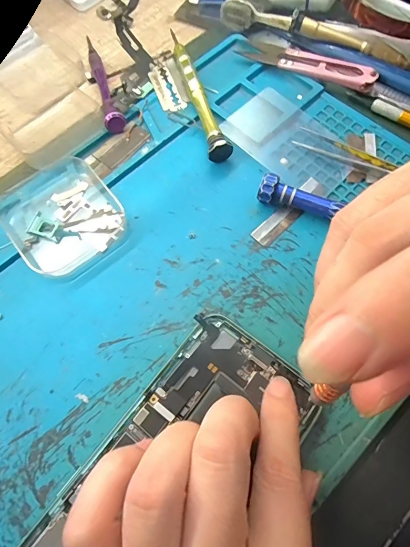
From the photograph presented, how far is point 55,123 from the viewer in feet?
0.859

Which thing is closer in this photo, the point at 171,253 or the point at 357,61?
the point at 171,253

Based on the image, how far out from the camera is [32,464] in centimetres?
17.3

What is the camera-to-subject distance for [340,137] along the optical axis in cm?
23.8

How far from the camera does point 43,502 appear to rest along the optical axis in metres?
0.167

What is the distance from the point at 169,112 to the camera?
9.92 inches

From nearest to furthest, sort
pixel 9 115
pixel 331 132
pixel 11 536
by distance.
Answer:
pixel 11 536 → pixel 331 132 → pixel 9 115

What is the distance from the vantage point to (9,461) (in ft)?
0.570

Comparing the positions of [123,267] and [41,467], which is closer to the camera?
[41,467]

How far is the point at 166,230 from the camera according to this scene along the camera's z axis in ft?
0.721

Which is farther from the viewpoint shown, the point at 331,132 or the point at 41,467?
the point at 331,132

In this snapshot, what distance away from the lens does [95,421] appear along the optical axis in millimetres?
180

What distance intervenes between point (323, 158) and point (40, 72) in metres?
0.234

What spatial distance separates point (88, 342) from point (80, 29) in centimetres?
27.1

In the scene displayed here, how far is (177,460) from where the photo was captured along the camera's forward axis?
11.6cm

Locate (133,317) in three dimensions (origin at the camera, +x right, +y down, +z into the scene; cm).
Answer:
(-4.1, 2.5, 20.0)

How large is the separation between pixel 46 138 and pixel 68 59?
8.3 centimetres

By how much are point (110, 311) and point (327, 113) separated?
19.9cm

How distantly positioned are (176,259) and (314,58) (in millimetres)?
183

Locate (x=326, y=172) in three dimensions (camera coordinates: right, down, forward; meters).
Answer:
(0.079, -0.066, 0.229)

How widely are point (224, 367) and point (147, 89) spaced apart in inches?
8.02

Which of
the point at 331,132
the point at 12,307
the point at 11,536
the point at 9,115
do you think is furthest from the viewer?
the point at 9,115

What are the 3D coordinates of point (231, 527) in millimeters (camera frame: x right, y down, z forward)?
(8, 78, 108)
